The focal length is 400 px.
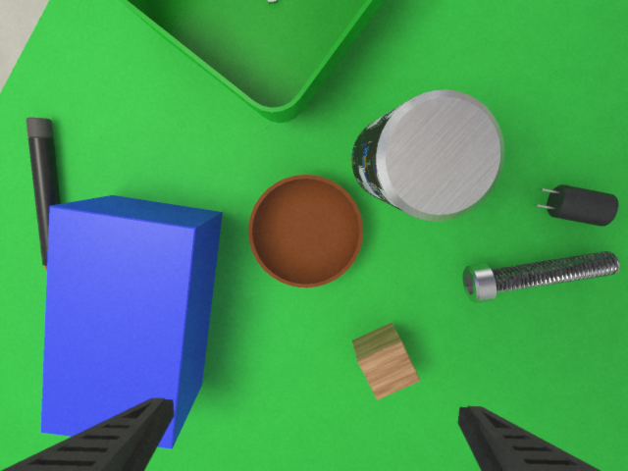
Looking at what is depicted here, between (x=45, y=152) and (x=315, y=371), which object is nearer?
(x=45, y=152)

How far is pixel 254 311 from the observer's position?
34.0 centimetres

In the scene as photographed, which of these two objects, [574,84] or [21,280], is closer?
[574,84]

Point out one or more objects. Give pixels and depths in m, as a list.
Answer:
- bowl [305, 231]: 0.324 m
- charger [581, 205]: 0.303 m
- can [431, 155]: 0.199 m
- cube [385, 361]: 0.310 m
- box [126, 309]: 0.253 m
- bolt [536, 274]: 0.314 m

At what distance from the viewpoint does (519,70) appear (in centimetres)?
30.8

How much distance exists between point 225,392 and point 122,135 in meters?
0.23

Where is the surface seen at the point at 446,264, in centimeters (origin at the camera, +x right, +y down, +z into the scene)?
(11.2, 2.4, 33.6)

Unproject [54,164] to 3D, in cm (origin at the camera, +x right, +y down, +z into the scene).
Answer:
(-20.0, -5.5, 30.7)

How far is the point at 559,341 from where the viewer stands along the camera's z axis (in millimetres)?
351

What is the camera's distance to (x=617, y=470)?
37.6cm

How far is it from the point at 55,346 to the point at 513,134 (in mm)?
366

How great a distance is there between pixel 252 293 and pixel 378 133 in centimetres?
18.6

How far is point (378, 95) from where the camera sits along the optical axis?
0.31m

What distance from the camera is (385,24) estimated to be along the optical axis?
0.986 feet

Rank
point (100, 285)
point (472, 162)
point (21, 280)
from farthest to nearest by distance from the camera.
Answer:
point (21, 280) > point (100, 285) > point (472, 162)

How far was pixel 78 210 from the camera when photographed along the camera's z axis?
24.2cm

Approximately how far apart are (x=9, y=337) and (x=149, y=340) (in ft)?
0.58

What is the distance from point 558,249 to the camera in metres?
0.34
